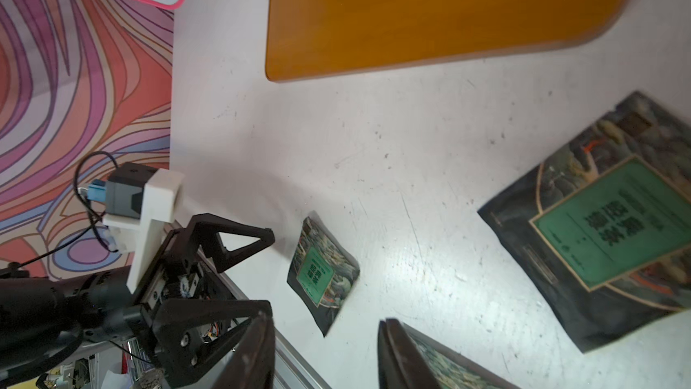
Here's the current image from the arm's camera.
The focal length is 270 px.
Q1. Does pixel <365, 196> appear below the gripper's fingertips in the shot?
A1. no

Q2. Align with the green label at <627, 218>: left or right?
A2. right

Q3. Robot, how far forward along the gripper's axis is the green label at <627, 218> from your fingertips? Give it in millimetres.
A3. 43

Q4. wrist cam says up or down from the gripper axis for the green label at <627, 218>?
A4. up

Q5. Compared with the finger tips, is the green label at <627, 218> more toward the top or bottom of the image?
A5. top

